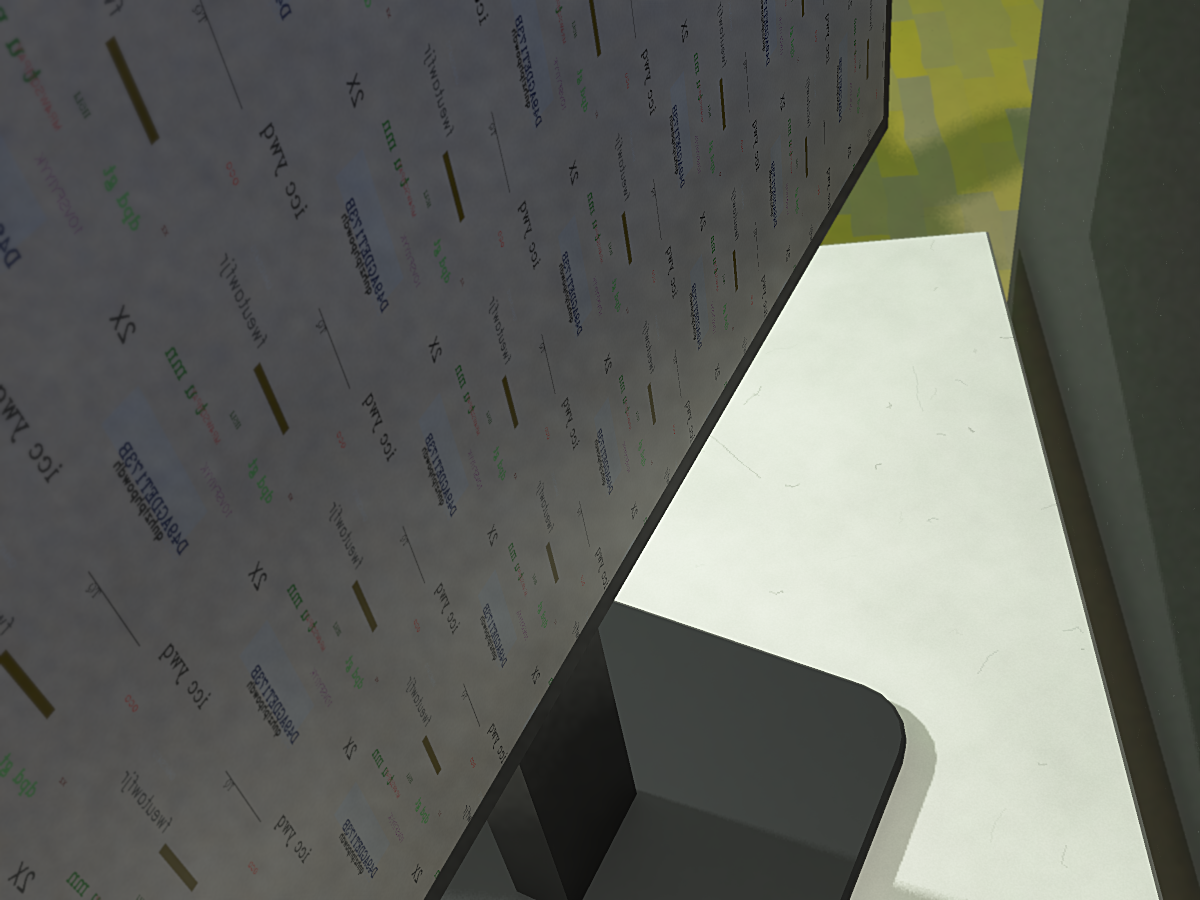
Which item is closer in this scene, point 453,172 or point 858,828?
point 453,172

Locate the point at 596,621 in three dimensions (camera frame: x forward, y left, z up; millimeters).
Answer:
(423, 1, -54)

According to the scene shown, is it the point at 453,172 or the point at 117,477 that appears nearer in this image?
the point at 117,477

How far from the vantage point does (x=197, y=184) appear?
215 millimetres

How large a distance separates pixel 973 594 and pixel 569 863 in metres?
0.221

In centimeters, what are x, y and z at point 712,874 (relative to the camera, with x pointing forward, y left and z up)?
(51.1, -4.3, -16.1)

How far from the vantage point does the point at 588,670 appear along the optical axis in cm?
45.4

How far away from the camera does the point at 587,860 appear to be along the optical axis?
19.87 inches

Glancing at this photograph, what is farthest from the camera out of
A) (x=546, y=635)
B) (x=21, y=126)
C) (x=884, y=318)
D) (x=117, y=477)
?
(x=884, y=318)

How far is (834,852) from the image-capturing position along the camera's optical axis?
51.1 cm

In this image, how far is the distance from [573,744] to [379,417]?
8.36 inches

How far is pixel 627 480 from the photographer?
414mm

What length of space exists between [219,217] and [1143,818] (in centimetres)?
50.5

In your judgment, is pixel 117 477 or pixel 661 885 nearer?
pixel 117 477

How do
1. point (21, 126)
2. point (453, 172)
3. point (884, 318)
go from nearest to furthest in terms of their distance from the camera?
point (21, 126)
point (453, 172)
point (884, 318)

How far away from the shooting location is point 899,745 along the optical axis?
1.761ft

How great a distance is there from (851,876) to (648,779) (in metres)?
0.088

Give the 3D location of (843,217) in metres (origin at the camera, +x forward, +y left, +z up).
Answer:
(2.030, -0.367, 0.351)

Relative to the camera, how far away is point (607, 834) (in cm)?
51.8

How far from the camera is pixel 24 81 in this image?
0.181m

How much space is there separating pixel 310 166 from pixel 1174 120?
0.353m

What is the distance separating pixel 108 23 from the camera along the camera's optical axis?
191 millimetres

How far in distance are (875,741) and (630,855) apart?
0.108m
